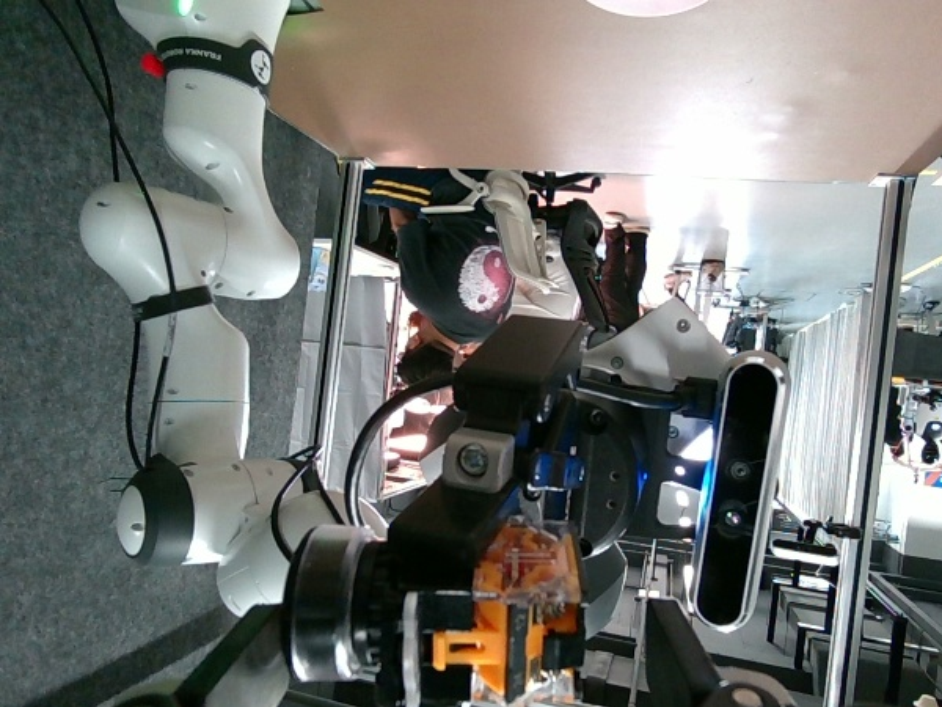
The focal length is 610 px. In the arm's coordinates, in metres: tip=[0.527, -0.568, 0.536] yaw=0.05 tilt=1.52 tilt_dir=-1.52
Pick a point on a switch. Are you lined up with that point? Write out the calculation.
Switch: pixel (511, 630)
Spot straight below the gripper: (478, 516)
Offset right in the picture ≈ 0.010 m
Offset up in the picture ≈ 0.023 m (as if seen from straight overhead; perspective puts the point's pixel below the landing spot)
Picture right, in the arm's axes = (cos(yaw), sin(yaw)) = (cos(0.05), sin(0.05)) = (0.999, 0.050)
Picture up, in the arm's axes = (-sin(yaw), cos(yaw)) = (-0.050, 0.999)
Move = offset right × picture right + offset up × picture up = 0.010 × (0.999, 0.050) + 0.023 × (-0.050, 0.999) = (0.009, 0.023) m
New position = tip + move = (0.527, -0.568) + (0.009, 0.023) = (0.536, -0.545) m
Distance to move = √(0.009² + 0.023²) = 0.025 m
Lined up (within 0.02 m)? 0.025 ≥ 0.02, so no
